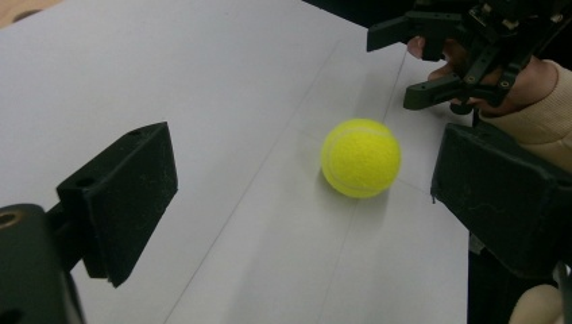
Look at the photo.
The ball width in cm? Answer in JSON.

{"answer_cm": 6.2}

What's the distance to the ball from the camera position in cm? Answer in JSON.

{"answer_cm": 21.9}

